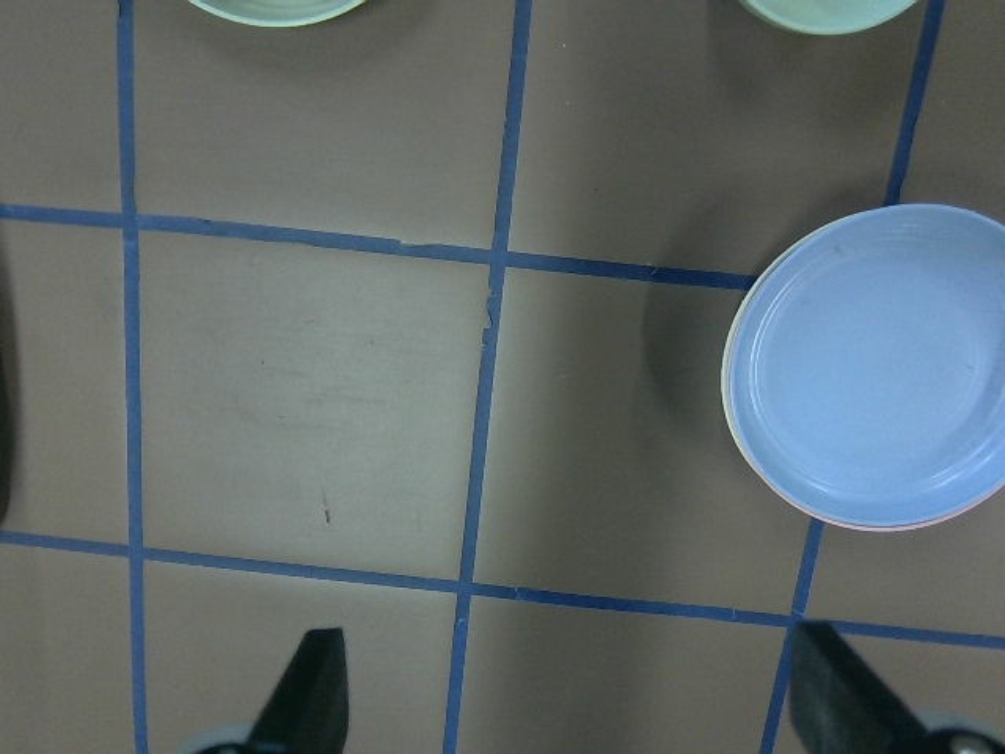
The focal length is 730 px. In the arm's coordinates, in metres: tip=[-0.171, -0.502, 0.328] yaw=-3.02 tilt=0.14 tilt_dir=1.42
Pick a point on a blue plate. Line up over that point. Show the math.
Blue plate: at (864, 362)
Spot straight below the gripper: (543, 348)
Error right in the image ≈ 0.210 m
Error up in the image ≈ -0.010 m
Image right, in the arm's axes = (cos(yaw), sin(yaw)) = (cos(-3.02), sin(-3.02)) = (-0.993, -0.121)
Image up, in the arm's axes = (-sin(yaw), cos(yaw)) = (0.121, -0.993)
Move = error right * image right + error up * image up = 0.210 * (-0.993, -0.121) + (-0.010) * (0.121, -0.993) = (-0.210, -0.015) m
Goal = tip + move = (-0.171, -0.502) + (-0.210, -0.015) = (-0.381, -0.517) m
Distance to move = sqrt((-0.210)^2 + (-0.015)^2) = 0.211 m
Lined up before the move (within 0.02 m)? 0.211 >= 0.02, so no
